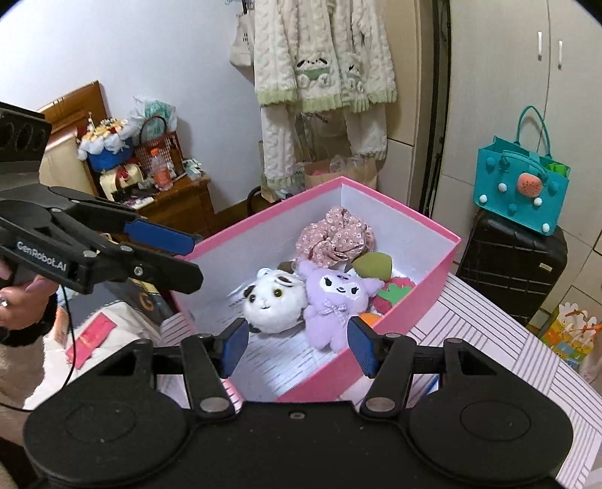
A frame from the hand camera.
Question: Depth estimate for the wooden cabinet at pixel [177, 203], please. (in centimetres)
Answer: About 102 cm.

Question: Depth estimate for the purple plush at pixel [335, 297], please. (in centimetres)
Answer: About 31 cm.

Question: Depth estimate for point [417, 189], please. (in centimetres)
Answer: About 125 cm.

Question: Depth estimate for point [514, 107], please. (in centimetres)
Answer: About 59 cm.

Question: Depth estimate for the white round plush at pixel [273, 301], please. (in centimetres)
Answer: About 30 cm.

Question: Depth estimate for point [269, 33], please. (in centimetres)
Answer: About 64 cm.

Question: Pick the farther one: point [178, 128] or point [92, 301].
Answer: Point [178, 128].

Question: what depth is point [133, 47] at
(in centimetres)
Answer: About 81 cm.

